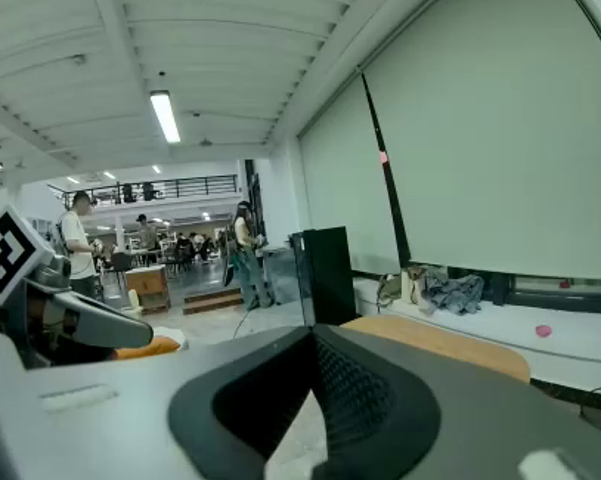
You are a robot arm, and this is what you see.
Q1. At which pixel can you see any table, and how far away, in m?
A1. (442,343), 0.87m

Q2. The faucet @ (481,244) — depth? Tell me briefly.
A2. I don't see any faucet in this image.

